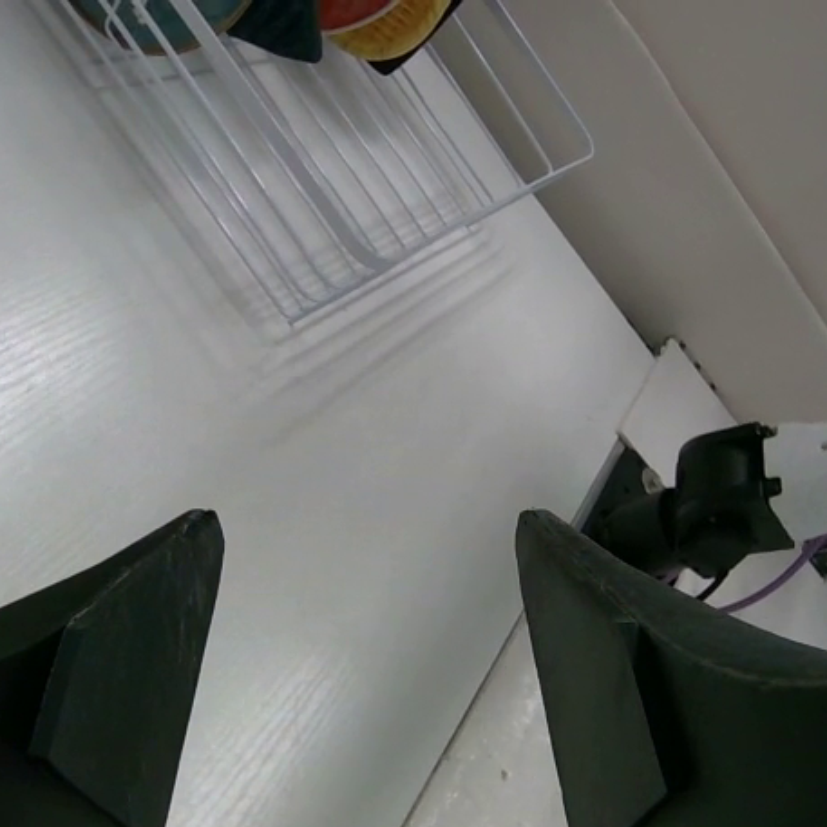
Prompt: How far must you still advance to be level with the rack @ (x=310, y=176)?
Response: That'd be 0.259 metres.

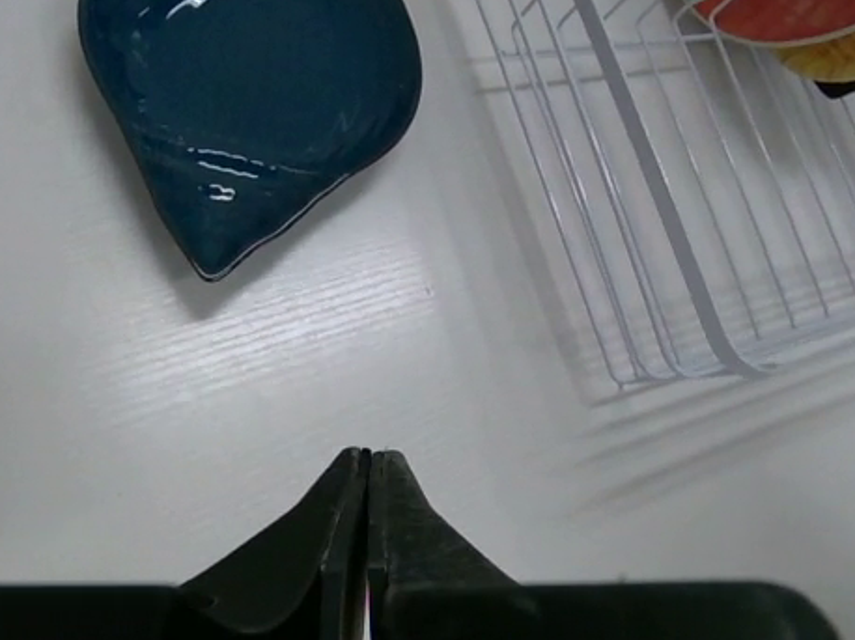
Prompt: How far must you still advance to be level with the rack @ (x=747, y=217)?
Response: That'd be 0.292 metres.

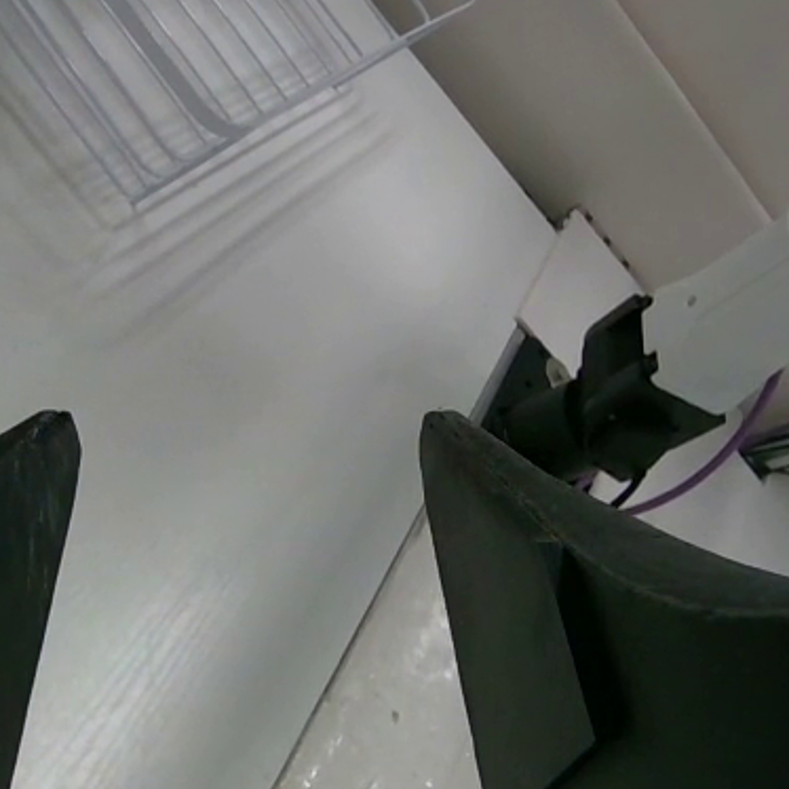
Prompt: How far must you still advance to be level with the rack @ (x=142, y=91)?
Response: That'd be 0.353 metres.

